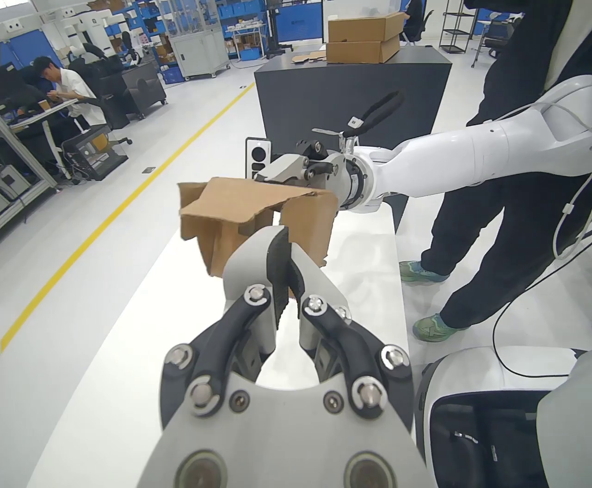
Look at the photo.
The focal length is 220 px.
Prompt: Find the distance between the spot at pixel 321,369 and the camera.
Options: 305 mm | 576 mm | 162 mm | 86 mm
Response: 86 mm

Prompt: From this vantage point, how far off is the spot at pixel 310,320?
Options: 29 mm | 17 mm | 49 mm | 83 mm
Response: 83 mm

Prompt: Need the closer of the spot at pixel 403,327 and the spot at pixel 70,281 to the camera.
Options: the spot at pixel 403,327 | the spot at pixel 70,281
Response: the spot at pixel 403,327

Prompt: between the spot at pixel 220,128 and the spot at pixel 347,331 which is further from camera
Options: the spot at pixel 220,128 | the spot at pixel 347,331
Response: the spot at pixel 220,128

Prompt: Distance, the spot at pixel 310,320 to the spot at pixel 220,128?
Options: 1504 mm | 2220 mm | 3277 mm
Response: 3277 mm

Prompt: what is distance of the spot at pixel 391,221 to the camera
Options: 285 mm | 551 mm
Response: 551 mm

